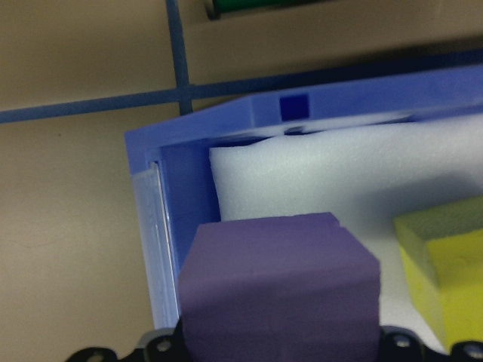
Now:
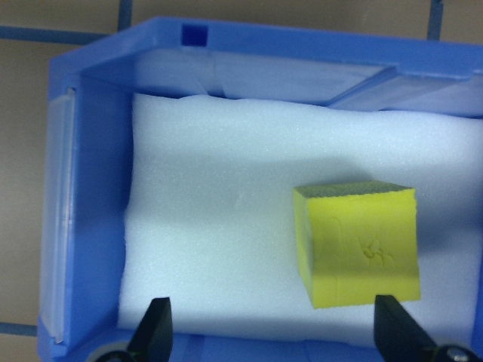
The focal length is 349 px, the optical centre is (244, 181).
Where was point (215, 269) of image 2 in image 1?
hidden
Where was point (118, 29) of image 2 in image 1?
[179, 84]
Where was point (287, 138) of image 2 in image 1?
[378, 164]
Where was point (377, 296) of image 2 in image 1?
on the gripper
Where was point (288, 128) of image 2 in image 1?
[378, 154]
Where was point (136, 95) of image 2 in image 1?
[211, 150]
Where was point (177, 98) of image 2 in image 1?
[253, 144]
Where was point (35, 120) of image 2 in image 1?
[116, 189]
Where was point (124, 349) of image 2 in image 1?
on the gripper
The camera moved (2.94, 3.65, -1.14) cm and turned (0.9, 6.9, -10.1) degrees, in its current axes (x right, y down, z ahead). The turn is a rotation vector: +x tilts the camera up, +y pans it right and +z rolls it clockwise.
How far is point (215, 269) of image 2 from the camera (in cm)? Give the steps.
In image 1: hidden, so can't triangulate
Depth ≈ 25.7 cm
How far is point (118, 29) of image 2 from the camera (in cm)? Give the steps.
In image 1: (179, 84)
Lens distortion: small
Without the rotation = (179, 84) rotated by (-0.9, -6.9, 10.1) degrees = (153, 73)
Shift in y = 73 - 29 = 44 px
Pixels from centre = 73 - 181 = -108 px
Depth = (focal length × move down - pixels from centre × move ahead) / shift = (349 × 3.65 - (-108) × (-1.14)) / 44 = (1273.85 - 123.12) / 44 = 1150.73 / 44 = 26.2 cm
